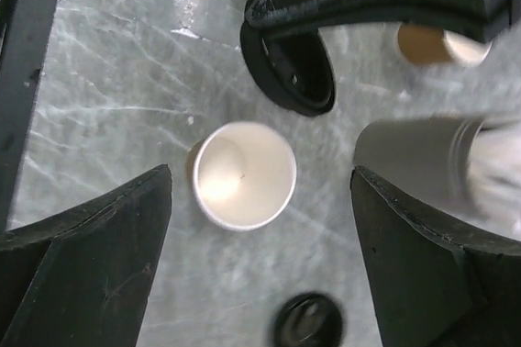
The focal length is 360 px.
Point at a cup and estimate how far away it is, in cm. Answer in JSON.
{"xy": [425, 46], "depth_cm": 44.4}
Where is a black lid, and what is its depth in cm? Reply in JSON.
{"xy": [308, 321], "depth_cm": 41.4}
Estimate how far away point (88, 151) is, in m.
0.322
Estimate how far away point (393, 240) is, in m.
0.097
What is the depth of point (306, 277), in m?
0.421
